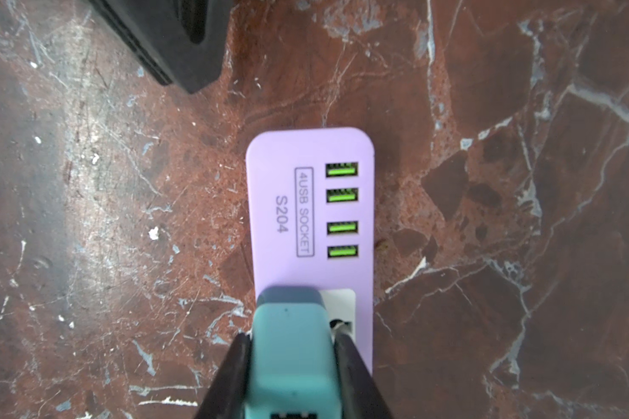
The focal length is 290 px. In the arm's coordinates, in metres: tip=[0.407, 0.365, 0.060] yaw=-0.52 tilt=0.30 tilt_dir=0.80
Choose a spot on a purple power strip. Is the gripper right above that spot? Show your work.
Purple power strip: at (289, 157)
Going straight down, the gripper lands at: (291, 345)
Error right in the image ~ 0.000 m
Error up in the image ~ 0.056 m
Image right, in the arm's axes = (cos(yaw), sin(yaw)) = (cos(-0.52), sin(-0.52)) = (0.868, -0.497)
Image up, in the arm's axes = (-sin(yaw), cos(yaw)) = (0.497, 0.868)
Move = error right * image right + error up * image up = 0.000 * (0.868, -0.497) + 0.056 * (0.497, 0.868) = (0.028, 0.049) m
New position = tip + move = (0.407, 0.365) + (0.028, 0.049) = (0.435, 0.414) m
Distance to move = sqrt(0.028**2 + 0.049**2) = 0.056 m
Lined up (within 0.02 m)? 0.056 >= 0.02, so no
